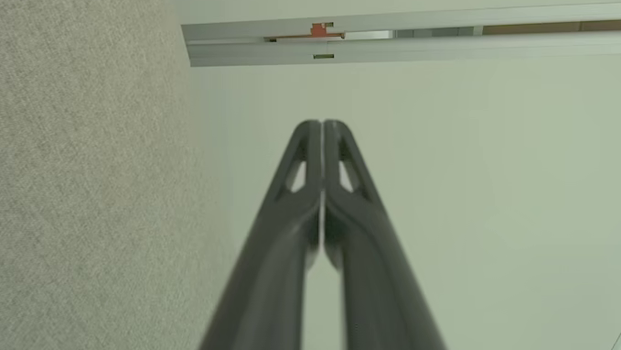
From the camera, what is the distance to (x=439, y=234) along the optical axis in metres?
0.989

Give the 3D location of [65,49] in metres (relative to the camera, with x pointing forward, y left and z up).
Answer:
(0.223, 0.127, 0.065)

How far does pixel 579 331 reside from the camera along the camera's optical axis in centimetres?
118.7

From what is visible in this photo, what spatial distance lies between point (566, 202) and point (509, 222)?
116 millimetres

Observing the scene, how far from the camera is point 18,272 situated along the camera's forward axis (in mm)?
202

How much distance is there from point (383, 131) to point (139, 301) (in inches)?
23.40

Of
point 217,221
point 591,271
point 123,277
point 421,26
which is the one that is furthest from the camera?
point 591,271

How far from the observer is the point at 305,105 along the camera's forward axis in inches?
31.35

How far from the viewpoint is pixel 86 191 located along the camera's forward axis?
24.7 centimetres

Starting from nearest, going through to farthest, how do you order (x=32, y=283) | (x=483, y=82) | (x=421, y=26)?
(x=32, y=283) → (x=421, y=26) → (x=483, y=82)

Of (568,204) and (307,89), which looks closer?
(307,89)

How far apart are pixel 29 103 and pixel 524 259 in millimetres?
1050

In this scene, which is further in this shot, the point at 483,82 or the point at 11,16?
the point at 483,82

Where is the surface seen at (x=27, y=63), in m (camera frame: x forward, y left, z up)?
(0.198, 0.130, 0.051)

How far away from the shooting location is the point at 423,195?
3.026 feet

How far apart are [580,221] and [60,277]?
0.996m

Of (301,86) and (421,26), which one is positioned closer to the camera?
(421,26)

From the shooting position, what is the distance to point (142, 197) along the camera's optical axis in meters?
0.314

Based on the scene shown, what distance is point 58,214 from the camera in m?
0.225

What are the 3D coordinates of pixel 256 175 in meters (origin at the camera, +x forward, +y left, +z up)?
(0.903, 0.106, 0.001)

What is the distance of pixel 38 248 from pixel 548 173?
2.912ft

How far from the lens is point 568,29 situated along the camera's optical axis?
69.3 cm
